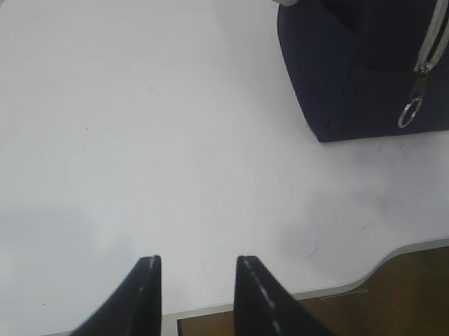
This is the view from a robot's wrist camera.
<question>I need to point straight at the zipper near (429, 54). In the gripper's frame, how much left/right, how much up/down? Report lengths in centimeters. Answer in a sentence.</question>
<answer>The gripper should go 17.8 centimeters to the right and 5.6 centimeters up.</answer>
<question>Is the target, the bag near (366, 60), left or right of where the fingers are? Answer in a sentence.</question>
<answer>I'd say right.</answer>
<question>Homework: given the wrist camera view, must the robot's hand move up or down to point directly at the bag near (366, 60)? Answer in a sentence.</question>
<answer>Camera frame says up.</answer>
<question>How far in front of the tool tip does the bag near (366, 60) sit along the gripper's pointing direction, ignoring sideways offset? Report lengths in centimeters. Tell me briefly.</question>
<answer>22.6 centimeters or so.</answer>
